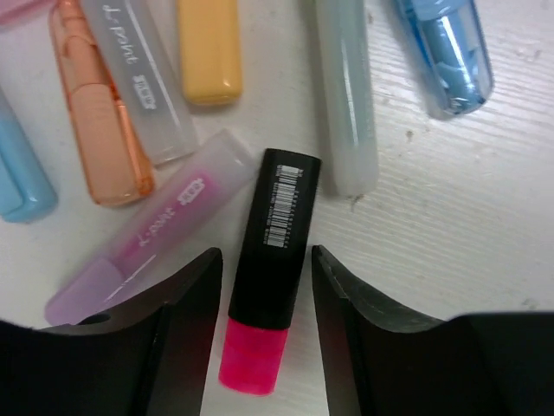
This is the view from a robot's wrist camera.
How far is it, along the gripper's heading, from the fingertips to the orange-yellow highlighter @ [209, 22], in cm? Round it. 5 centimetres
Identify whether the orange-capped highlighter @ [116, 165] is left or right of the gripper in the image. Left
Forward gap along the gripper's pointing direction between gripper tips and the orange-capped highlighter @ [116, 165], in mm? 21 millimetres
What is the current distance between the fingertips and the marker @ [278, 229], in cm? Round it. 2 centimetres
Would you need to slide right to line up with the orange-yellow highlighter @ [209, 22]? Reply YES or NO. NO
